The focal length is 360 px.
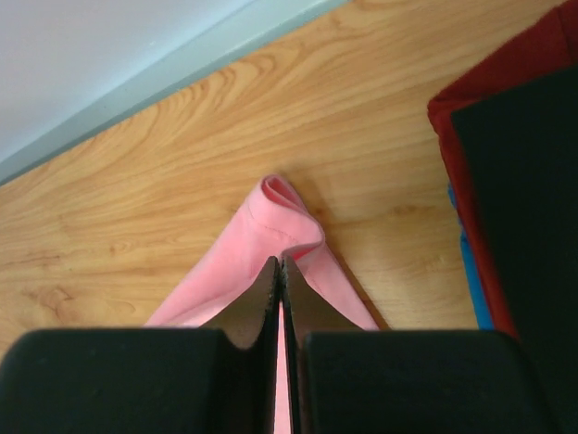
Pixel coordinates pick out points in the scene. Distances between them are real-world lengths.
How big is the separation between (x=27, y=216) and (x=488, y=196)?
0.458m

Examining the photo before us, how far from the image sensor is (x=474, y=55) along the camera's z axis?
0.143 meters

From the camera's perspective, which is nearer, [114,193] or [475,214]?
[475,214]

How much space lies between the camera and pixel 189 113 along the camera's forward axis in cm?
23.6

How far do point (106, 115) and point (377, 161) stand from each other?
0.787 ft

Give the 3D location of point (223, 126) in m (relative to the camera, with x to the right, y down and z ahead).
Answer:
(-0.040, -0.056, 0.221)

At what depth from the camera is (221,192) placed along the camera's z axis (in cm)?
22.8

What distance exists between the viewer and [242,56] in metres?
0.212

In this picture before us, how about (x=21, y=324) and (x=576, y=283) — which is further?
(x=21, y=324)

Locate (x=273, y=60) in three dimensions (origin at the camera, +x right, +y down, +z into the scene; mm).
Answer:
(-8, -85, 196)

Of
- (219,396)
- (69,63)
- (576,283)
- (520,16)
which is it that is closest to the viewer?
(219,396)

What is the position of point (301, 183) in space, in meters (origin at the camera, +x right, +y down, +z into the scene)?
(0.007, -0.018, 0.194)

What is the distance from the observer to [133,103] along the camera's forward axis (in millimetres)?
274

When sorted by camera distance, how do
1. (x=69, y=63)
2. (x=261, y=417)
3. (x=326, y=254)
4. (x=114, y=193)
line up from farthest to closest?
1. (x=114, y=193)
2. (x=69, y=63)
3. (x=326, y=254)
4. (x=261, y=417)

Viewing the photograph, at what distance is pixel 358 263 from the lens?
0.181m

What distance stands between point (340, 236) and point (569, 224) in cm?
10.5

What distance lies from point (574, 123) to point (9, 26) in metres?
0.256

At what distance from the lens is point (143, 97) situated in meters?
0.267

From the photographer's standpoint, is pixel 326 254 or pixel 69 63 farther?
pixel 69 63

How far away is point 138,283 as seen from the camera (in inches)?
11.34

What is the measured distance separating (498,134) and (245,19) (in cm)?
16.7

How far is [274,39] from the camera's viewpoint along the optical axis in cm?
19.9
